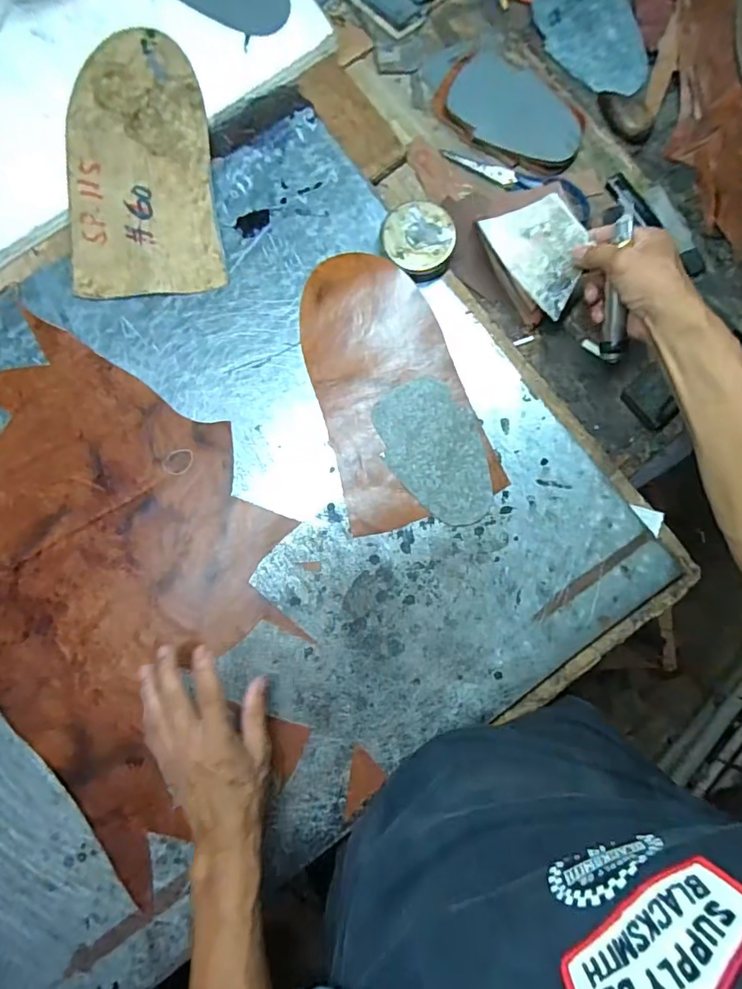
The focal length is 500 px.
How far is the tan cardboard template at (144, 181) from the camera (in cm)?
51.7
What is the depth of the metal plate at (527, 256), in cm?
49.9
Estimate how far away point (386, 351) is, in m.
0.497
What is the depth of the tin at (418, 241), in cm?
52.1
